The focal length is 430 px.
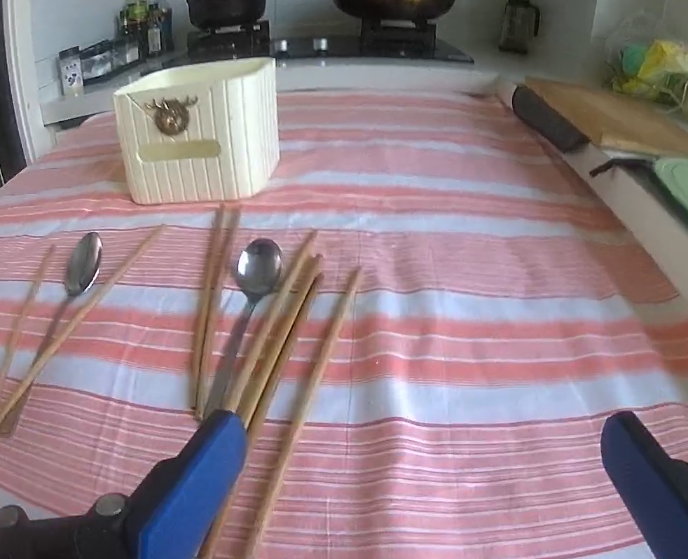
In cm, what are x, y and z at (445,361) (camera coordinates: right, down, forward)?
(6.0, 4.9, 25.0)

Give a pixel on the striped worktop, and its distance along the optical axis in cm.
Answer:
[499, 256], 33.7 cm

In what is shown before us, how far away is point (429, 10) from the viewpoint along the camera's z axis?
853 mm

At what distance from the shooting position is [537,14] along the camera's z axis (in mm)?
963

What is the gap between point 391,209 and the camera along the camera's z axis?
0.40 meters

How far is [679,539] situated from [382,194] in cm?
39.5

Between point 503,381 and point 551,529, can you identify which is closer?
point 551,529

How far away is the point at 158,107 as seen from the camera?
36.5cm

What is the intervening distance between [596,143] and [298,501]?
1.477 ft

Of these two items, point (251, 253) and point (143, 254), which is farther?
point (143, 254)

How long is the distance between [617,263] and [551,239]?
0.212ft

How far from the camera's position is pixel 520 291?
301 millimetres

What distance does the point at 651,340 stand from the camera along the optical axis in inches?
9.71

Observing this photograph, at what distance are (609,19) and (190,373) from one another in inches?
40.07

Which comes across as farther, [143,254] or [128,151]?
[128,151]

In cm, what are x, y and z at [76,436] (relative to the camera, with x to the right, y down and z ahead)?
(-16.5, 9.0, 21.0)

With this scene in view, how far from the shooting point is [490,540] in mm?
161

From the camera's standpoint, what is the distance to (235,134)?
0.39 meters
